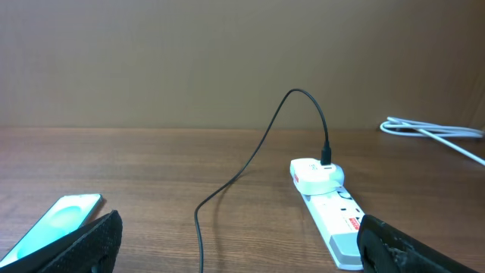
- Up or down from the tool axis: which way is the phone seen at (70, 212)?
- Shift down.
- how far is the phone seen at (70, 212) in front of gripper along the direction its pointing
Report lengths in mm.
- Something like 209 millimetres.
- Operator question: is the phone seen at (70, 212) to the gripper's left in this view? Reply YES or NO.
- YES.
